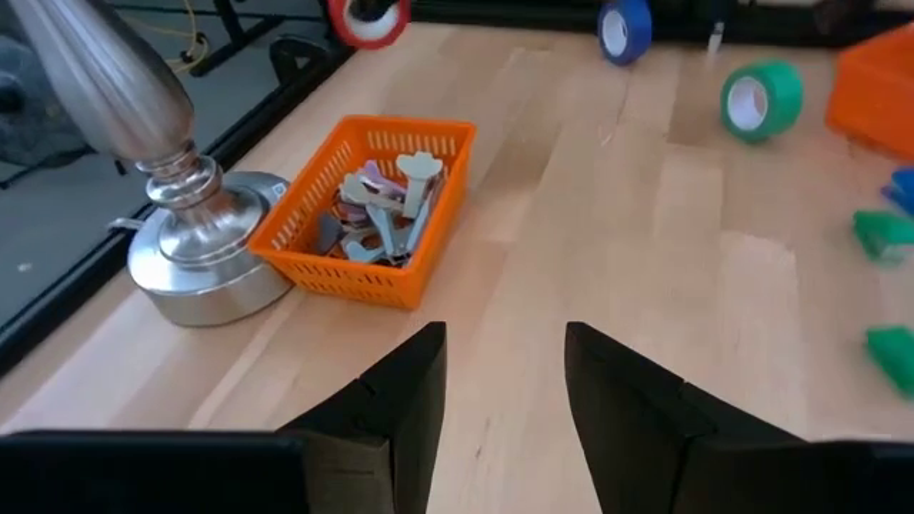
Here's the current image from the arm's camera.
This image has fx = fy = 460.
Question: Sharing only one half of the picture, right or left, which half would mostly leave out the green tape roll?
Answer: Left.

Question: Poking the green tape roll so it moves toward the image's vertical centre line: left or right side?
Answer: Right.

